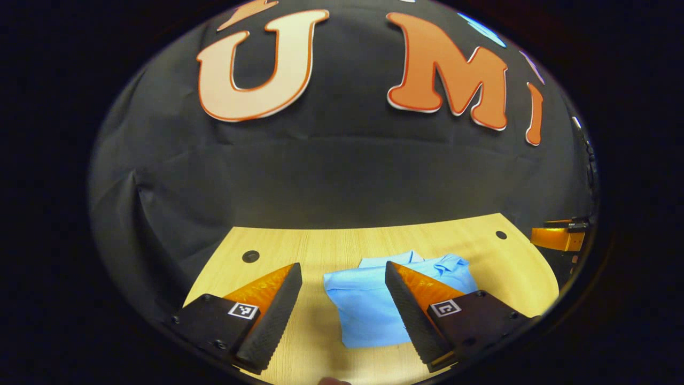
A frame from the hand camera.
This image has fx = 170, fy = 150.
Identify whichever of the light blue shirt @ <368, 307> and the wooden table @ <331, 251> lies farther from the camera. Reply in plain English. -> Between the light blue shirt @ <368, 307> and the wooden table @ <331, 251>, the more distant from the lens is the wooden table.
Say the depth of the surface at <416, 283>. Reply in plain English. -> The depth of the surface at <416, 283> is 10.0cm.
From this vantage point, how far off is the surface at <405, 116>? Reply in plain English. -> The picture puts the surface at <405, 116> at a depth of 30.2cm.
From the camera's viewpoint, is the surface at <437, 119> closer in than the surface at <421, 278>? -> nope
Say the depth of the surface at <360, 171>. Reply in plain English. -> The picture puts the surface at <360, 171> at a depth of 38.1cm.
